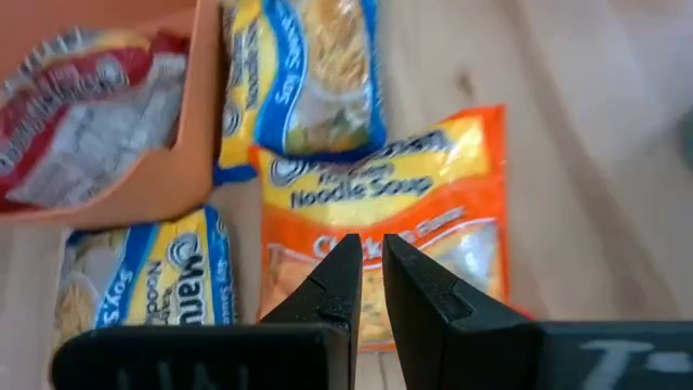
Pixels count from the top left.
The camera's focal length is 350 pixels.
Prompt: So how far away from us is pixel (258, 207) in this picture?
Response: 0.224 metres

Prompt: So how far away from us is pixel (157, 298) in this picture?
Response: 0.191 metres

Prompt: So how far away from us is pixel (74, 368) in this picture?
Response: 0.034 metres

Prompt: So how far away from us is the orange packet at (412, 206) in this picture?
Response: 0.158 metres

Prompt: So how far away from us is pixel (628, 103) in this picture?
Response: 0.189 metres

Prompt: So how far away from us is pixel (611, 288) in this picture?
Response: 0.166 metres

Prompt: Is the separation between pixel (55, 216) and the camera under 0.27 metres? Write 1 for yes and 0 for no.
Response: 1

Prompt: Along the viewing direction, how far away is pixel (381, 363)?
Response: 0.180 metres

